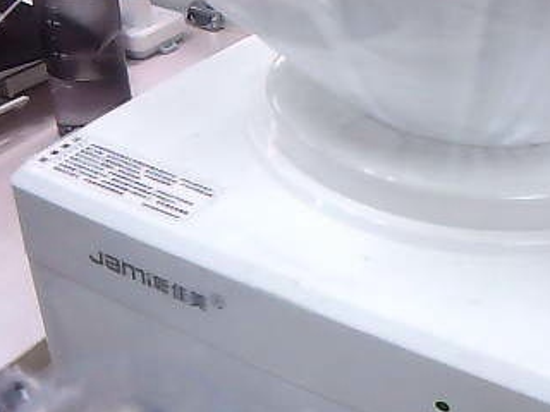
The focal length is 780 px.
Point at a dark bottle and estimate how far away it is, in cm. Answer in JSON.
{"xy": [76, 4], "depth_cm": 65.4}
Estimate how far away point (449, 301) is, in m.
0.284
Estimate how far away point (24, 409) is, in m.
0.284
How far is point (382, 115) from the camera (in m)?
0.314
